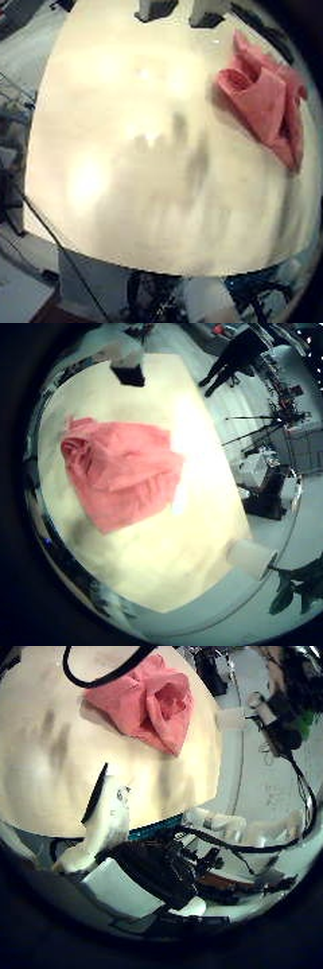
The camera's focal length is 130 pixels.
[INFO] camera-to-point at (66, 152) distance: 17.9 centimeters
[INFO] range to the point at (110, 149): 19.4 centimeters
[INFO] the point at (166, 193) depth (from camera): 20.8 centimeters
[INFO] nearer the camera, the point at (20, 265) or the point at (119, 110): The point at (119, 110)
